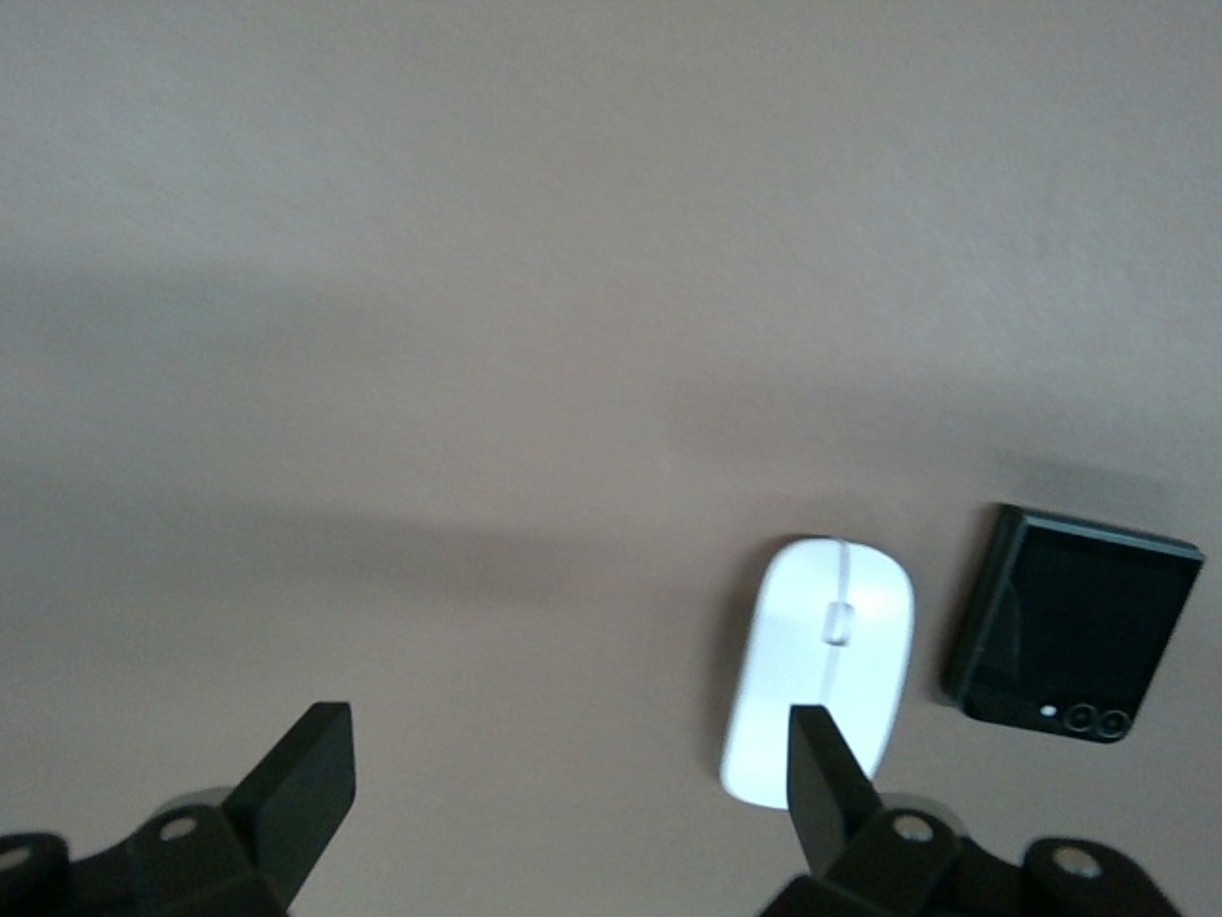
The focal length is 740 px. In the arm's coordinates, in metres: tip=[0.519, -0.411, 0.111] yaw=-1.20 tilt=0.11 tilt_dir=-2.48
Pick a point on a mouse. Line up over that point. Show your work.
Mouse: pixel (821, 665)
Where the gripper would land: (579, 574)
Error right in the picture ≈ 0.087 m
Error up in the picture ≈ -0.031 m
Picture right, in the arm's axes = (cos(yaw), sin(yaw)) = (cos(-1.20), sin(-1.20)) = (0.362, -0.932)
Picture up, in the arm's axes = (-sin(yaw), cos(yaw)) = (0.932, 0.362)
Move = error right * picture right + error up * picture up = 0.087 * (0.362, -0.932) + (-0.031) * (0.932, 0.362) = (0.003, -0.092) m
New position = tip + move = (0.519, -0.411) + (0.003, -0.092) = (0.522, -0.503) m
Length of the move = sqrt(0.003^2 + (-0.092)^2) = 0.092 m
Already lined up (within 0.02 m)? 0.092 >= 0.02, so no
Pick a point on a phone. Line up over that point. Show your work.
Phone: pixel (1074, 618)
Where the gripper would land: (579, 574)
Error right in the picture ≈ 0.186 m
Error up in the picture ≈ -0.020 m
Picture right, in the arm's axes = (cos(yaw), sin(yaw)) = (cos(-1.20), sin(-1.20)) = (0.362, -0.932)
Picture up, in the arm's axes = (-sin(yaw), cos(yaw)) = (0.932, 0.362)
Move = error right * picture right + error up * picture up = 0.186 * (0.362, -0.932) + (-0.020) * (0.932, 0.362) = (0.049, -0.181) m
New position = tip + move = (0.519, -0.411) + (0.049, -0.181) = (0.568, -0.592) m
Length of the move = sqrt(0.049^2 + (-0.181)^2) = 0.188 m
Already lined up (within 0.02 m)? 0.188 >= 0.02, so no
